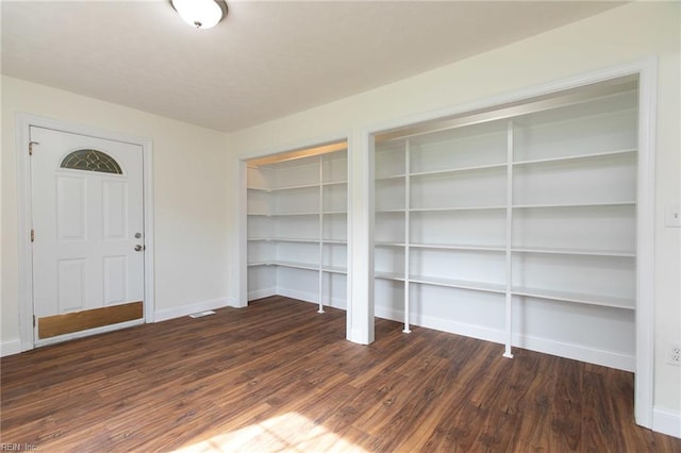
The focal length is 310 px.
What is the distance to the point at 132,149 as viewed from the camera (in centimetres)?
360

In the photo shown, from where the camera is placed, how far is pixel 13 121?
2826 mm

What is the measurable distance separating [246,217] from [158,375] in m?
2.39

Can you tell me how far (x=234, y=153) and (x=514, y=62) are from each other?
140 inches

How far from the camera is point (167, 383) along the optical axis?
236 centimetres

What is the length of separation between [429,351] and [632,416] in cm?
142

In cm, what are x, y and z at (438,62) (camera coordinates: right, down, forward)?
(80, -133, 249)

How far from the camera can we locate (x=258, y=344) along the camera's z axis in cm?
313

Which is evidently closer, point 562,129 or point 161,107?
point 562,129

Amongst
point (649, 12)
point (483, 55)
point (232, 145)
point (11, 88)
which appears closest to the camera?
point (649, 12)

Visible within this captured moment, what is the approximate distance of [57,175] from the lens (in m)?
3.09

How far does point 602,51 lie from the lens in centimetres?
191

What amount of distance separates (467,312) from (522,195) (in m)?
1.35

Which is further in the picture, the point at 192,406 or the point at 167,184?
the point at 167,184

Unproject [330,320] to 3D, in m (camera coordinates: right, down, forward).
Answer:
(-0.13, 1.20, 3.91)

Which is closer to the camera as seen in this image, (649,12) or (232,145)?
(649,12)

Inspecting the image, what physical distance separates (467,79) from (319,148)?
1906 mm

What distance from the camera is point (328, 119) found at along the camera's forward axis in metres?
3.33

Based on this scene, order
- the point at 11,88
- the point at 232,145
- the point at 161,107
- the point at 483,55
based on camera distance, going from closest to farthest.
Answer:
1. the point at 483,55
2. the point at 11,88
3. the point at 161,107
4. the point at 232,145

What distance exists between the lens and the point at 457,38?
218 centimetres

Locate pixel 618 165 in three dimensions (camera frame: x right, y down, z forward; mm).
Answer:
(2336, -514, 2588)

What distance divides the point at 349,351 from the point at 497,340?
153 cm

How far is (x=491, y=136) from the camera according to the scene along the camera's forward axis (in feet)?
10.5
